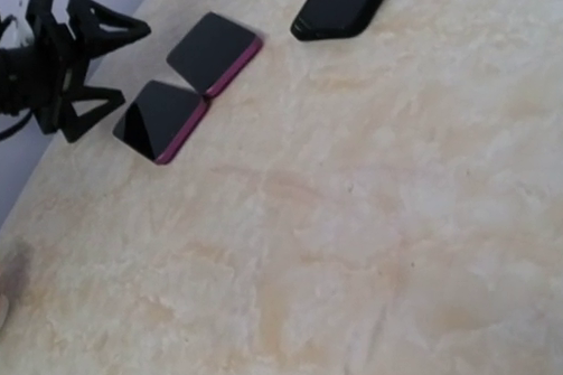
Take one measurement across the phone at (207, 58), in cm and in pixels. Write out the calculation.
Actual span ≈ 7.0 cm
Endpoints: (187, 81), (239, 25)
Span in pixels = √((239 - 187)² + (81 - 25)²) = 76 px
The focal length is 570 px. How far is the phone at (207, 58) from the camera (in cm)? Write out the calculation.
Distance = focal length · actual span / span in pixels = 570 · 7.0 / 76 = 52.5 cm
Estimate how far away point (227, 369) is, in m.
0.322
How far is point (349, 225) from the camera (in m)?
0.317
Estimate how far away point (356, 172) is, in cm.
33.3
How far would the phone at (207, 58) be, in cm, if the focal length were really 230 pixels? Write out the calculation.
Distance = focal length · actual span / span in pixels = 230 · 7.0 / 76 = 21.2 cm
